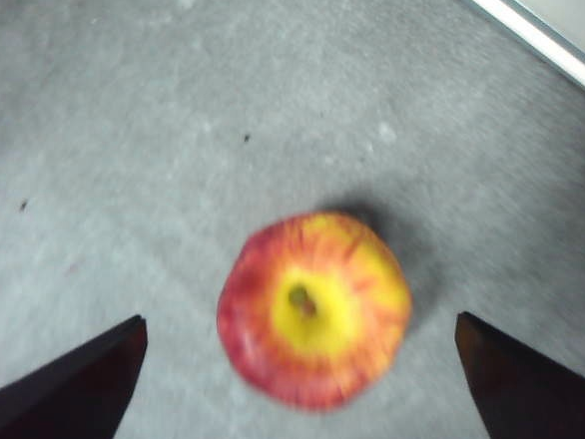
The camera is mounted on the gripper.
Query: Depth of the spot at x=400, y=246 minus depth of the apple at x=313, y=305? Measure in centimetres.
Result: The range offset of the spot at x=400, y=246 beyond the apple at x=313, y=305 is 5.4 cm.
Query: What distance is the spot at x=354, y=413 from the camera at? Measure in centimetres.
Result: The camera is separated from the spot at x=354, y=413 by 20.7 cm.
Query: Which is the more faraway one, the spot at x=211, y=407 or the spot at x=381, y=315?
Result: Comparing the spot at x=211, y=407 with the spot at x=381, y=315, the object at greater depth is the spot at x=211, y=407.
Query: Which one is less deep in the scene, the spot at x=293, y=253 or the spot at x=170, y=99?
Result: From the camera's viewpoint, the closer of the spot at x=293, y=253 and the spot at x=170, y=99 is the spot at x=293, y=253.
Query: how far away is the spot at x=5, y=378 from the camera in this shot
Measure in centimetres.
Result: The distance from the camera to the spot at x=5, y=378 is 23.2 cm.
